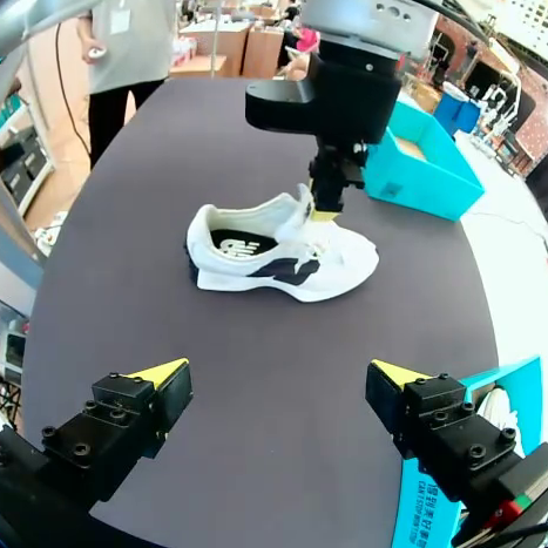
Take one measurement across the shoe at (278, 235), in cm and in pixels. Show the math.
Real span ≈ 13.5 cm
Edges: (270, 200), (291, 294)
Span in the image = √((291 - 270)² + (294 - 200)²) = 96 px
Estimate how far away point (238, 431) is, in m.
0.28
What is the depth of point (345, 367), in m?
0.34
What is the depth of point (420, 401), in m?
0.07
